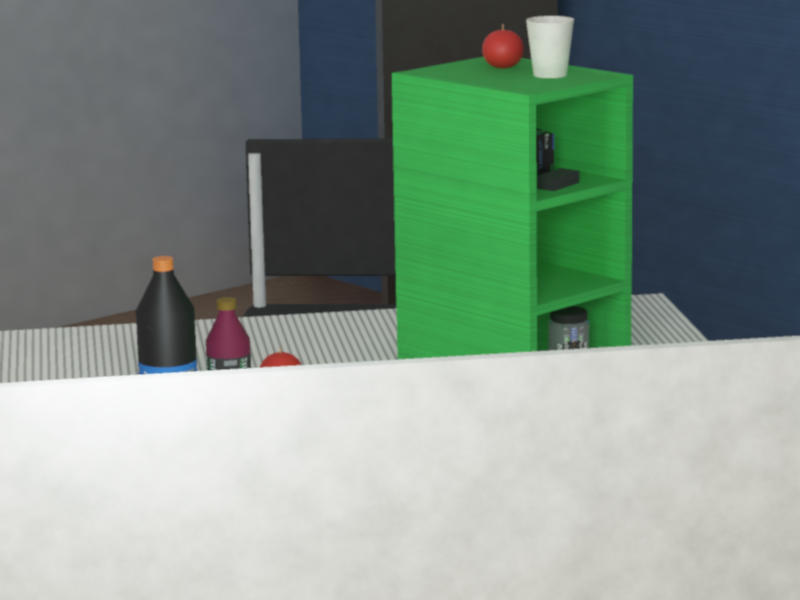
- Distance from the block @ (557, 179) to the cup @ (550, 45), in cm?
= 21
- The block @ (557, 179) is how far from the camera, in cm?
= 383
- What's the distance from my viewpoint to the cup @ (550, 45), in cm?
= 384
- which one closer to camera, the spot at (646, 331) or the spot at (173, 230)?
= spot at (646, 331)
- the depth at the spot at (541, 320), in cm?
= 410
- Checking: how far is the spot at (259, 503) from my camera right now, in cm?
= 327
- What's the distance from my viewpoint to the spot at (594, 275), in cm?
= 398
